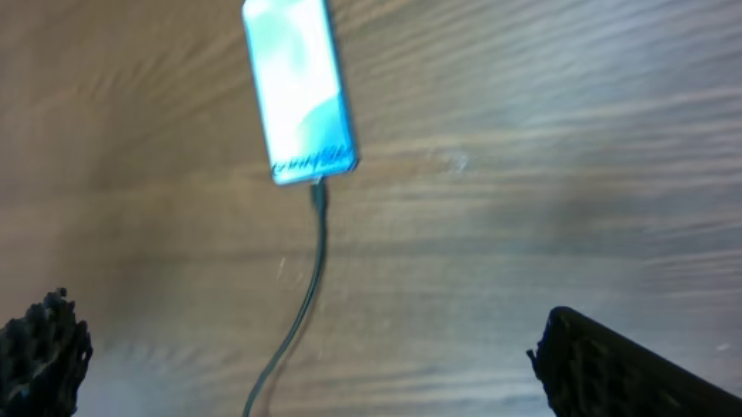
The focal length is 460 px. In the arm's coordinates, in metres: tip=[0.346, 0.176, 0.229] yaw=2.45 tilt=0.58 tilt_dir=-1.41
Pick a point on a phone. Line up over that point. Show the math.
Phone: at (285, 10)
Going straight down, the gripper lands at: (481, 194)
Error right in the image ≈ -0.146 m
Error up in the image ≈ 0.136 m
Image right, in the arm's axes = (cos(yaw), sin(yaw)) = (cos(2.45), sin(2.45)) = (-0.770, 0.638)
Image up, in the arm's axes = (-sin(yaw), cos(yaw)) = (-0.638, -0.770)
Move = error right · image right + error up · image up = -0.146 · (-0.770, 0.638) + 0.136 · (-0.638, -0.770) = (0.026, -0.198) m
Goal = tip + move = (0.346, 0.176) + (0.026, -0.198) = (0.372, -0.022) m
Length of the move = √(0.026² + (-0.198)²) = 0.200 m
Already lined up (within 0.02 m)? 0.200 ≥ 0.02, so no
